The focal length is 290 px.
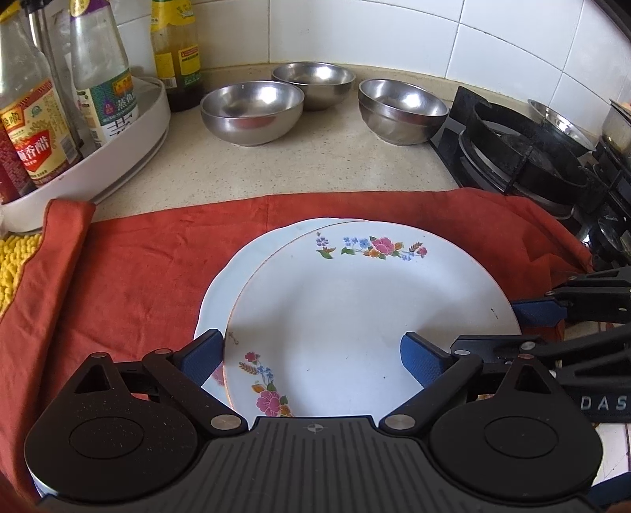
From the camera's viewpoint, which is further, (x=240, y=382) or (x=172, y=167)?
(x=172, y=167)

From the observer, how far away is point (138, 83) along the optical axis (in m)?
0.296

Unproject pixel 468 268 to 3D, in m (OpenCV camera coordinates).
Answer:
(0.098, 0.001, 0.168)

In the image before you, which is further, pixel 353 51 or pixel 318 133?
pixel 353 51

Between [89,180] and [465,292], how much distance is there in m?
0.337

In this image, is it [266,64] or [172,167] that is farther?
[266,64]

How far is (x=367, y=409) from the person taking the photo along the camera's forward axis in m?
0.137

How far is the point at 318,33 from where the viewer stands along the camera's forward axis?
368mm

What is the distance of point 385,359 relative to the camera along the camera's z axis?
0.502ft

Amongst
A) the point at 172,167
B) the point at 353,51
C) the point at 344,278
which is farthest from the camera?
the point at 353,51

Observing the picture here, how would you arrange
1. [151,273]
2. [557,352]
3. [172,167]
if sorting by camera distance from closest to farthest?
[557,352]
[151,273]
[172,167]

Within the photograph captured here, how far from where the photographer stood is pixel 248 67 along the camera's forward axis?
395 millimetres

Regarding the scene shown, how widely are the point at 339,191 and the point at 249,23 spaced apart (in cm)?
34.2

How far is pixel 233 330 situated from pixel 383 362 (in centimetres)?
8.3

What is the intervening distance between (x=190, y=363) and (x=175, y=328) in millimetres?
91

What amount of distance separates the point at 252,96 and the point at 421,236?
0.273 m

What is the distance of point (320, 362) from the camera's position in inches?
5.94

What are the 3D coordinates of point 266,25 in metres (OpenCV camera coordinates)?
(-0.074, -0.381, 0.346)

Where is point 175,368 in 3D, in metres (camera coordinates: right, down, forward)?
(-0.044, 0.033, 0.083)

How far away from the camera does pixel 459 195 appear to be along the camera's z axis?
0.889 ft

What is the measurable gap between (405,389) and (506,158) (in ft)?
0.923

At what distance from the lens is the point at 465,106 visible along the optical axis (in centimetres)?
33.6

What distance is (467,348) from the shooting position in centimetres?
13.6
